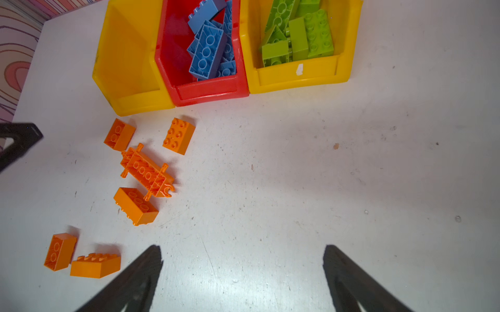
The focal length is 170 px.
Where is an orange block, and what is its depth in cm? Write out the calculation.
Location: (63, 242)
Edges: (49, 248), (71, 255)
Apparent span = sqrt((71 - 49)^2 + (255 - 248)^2) = 23 px
Physical span: about 4.0 cm
Depth = focal length * physical span / apparent span = 170 * 4.0 / 23 = 29.6 cm
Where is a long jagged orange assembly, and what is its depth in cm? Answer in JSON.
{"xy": [144, 170], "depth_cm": 27.5}
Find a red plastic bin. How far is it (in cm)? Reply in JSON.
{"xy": [188, 91], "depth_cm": 25.6}
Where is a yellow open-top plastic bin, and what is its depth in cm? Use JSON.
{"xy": [127, 77], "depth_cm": 32.3}
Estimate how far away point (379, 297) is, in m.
0.06
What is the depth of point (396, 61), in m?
0.22
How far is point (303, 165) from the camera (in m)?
0.23
